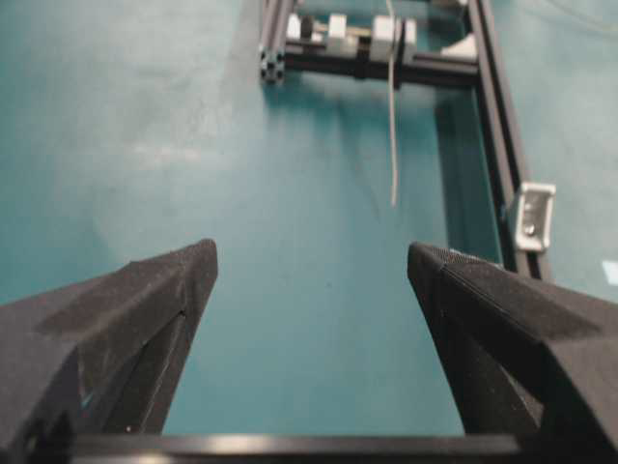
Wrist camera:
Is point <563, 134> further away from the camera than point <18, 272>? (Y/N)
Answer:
Y
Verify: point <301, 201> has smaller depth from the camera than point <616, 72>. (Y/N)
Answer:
Y
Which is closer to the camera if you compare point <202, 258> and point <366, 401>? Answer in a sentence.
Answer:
Point <202, 258> is in front.
